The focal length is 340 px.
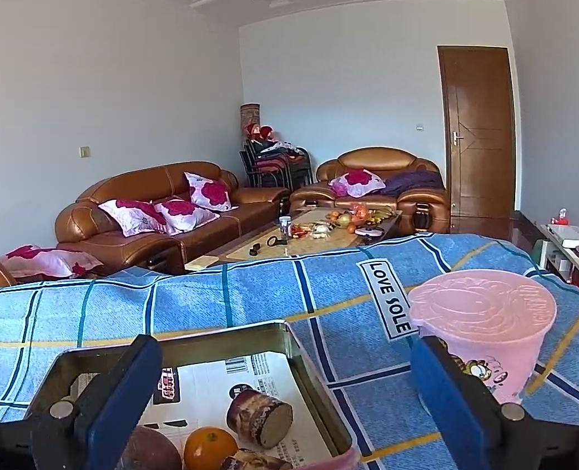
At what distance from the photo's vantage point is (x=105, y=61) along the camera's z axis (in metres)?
2.399

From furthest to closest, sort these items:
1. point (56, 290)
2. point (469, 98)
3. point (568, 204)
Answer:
point (469, 98), point (568, 204), point (56, 290)

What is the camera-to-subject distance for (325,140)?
163.64 inches

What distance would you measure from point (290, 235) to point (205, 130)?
2459 mm

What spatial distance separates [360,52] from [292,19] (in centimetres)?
103.7

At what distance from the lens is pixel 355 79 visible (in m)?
3.855

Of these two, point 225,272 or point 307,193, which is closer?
point 225,272

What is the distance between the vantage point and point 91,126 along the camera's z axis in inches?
93.73

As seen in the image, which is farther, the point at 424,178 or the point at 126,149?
the point at 424,178

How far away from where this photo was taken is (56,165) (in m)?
2.108

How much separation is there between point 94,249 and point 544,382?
6.928ft

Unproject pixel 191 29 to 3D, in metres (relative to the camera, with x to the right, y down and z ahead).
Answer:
(-1.134, -2.414, 3.342)

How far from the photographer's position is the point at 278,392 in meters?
0.245

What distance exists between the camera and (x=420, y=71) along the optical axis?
11.663ft

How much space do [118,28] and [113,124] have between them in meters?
0.979

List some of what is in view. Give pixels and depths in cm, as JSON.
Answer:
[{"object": "pink cup", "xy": [484, 323], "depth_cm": 17.1}]

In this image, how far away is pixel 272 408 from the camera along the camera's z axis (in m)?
0.187

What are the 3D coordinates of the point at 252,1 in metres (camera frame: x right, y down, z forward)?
(-0.439, -2.835, 3.423)
